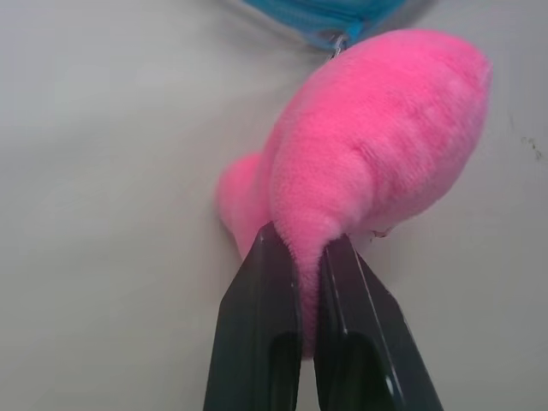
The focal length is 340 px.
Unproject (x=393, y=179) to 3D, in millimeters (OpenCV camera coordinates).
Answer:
(28, -7, 80)

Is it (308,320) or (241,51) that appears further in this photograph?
(241,51)

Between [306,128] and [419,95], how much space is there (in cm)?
2.9

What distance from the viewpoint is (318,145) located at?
0.077 metres

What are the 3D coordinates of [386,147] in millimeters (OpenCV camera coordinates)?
(26, -14, 77)

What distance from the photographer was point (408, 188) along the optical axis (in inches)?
3.27

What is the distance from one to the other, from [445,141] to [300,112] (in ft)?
0.121

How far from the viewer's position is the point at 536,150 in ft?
0.491

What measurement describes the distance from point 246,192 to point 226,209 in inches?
0.80

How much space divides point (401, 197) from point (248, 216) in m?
0.043

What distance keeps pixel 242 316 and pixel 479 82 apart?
0.273 ft

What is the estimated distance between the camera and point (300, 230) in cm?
7.1

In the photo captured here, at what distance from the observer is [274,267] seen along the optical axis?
64 millimetres

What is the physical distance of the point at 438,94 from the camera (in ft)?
0.269

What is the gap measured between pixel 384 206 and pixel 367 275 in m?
0.024

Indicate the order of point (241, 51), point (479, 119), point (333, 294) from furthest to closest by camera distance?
point (241, 51), point (479, 119), point (333, 294)

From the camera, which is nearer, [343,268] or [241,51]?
[343,268]

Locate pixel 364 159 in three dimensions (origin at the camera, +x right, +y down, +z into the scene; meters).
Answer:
(0.020, -0.011, 0.076)

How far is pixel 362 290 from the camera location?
0.064 m

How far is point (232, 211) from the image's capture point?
12.1 centimetres

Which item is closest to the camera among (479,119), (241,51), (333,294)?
(333,294)

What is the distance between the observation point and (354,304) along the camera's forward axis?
62 mm

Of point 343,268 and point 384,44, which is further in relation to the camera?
point 384,44
